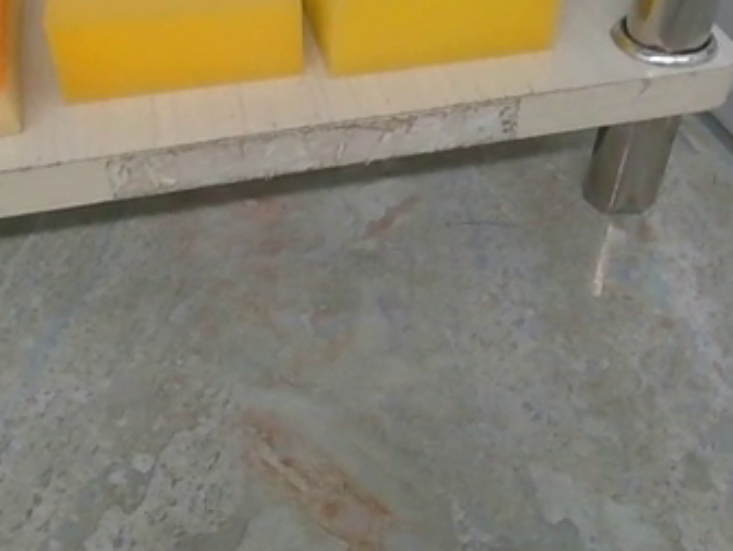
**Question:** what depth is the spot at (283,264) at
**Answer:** It's about 286 mm away.

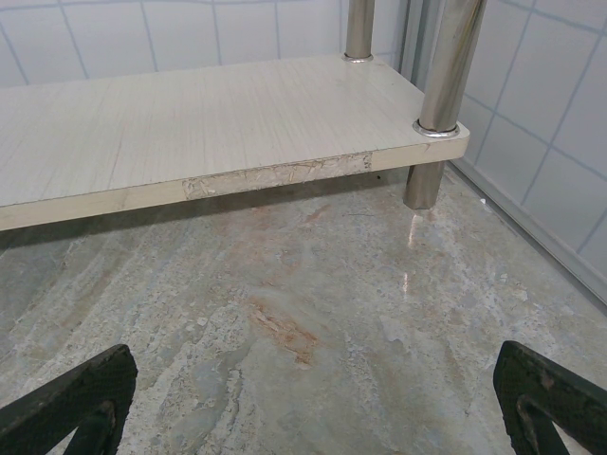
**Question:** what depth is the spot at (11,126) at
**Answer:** It's about 270 mm away.

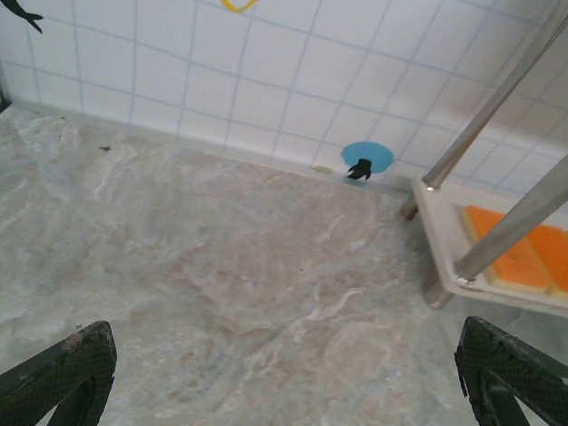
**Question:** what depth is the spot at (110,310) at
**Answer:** It's about 334 mm away.

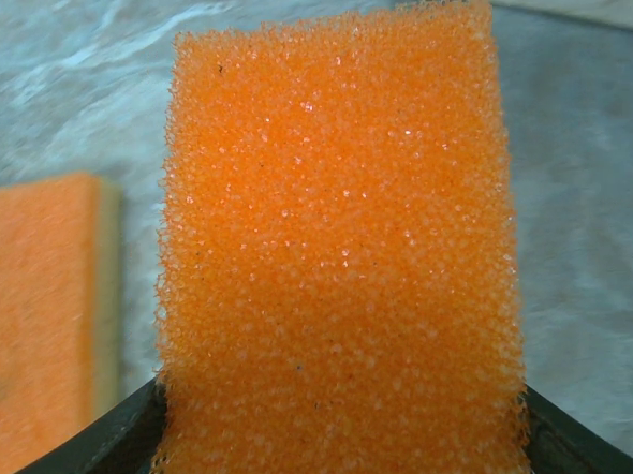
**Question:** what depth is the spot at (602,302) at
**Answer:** It's about 145 mm away.

